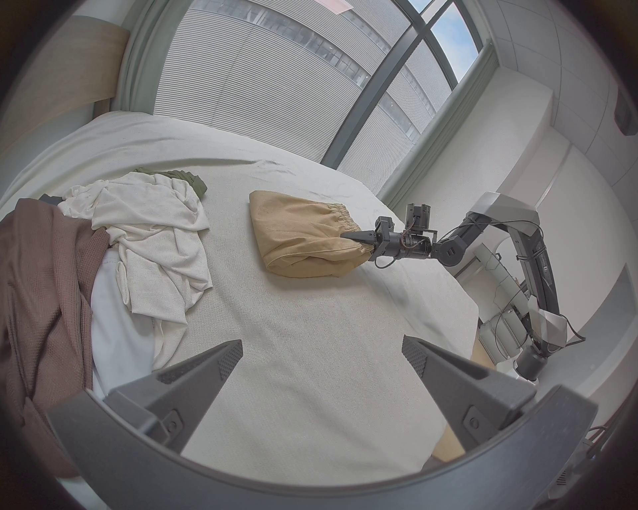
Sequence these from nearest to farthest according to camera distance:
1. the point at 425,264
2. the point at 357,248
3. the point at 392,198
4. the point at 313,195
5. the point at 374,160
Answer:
the point at 357,248, the point at 313,195, the point at 425,264, the point at 374,160, the point at 392,198

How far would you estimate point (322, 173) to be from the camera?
3.241ft

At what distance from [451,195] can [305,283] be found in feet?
6.652

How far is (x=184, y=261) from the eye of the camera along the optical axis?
0.177m

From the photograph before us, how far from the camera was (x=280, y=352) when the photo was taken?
0.192 metres

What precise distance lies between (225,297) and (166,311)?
0.255 feet

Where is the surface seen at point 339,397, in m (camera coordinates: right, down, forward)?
(0.026, 0.181, 0.178)

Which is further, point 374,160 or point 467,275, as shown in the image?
point 467,275

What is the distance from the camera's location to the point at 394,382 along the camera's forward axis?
22.6 cm

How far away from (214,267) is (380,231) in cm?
31.0

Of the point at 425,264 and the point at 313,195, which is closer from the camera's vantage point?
the point at 313,195

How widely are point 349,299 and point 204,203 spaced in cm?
34.7

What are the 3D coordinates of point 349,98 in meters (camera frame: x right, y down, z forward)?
(0.237, -1.236, 1.047)

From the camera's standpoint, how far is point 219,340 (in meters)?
0.166

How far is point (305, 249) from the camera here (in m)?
0.269

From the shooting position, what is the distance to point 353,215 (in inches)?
26.28

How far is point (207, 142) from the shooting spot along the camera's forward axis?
20.47 inches

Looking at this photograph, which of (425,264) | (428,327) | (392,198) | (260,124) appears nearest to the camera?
(428,327)

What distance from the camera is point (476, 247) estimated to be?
68.97 inches

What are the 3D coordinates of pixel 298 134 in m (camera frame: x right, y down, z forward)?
(-0.154, -0.910, 1.135)

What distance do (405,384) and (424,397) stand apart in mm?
56

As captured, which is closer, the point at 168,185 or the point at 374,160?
the point at 168,185

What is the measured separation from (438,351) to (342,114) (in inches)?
63.03
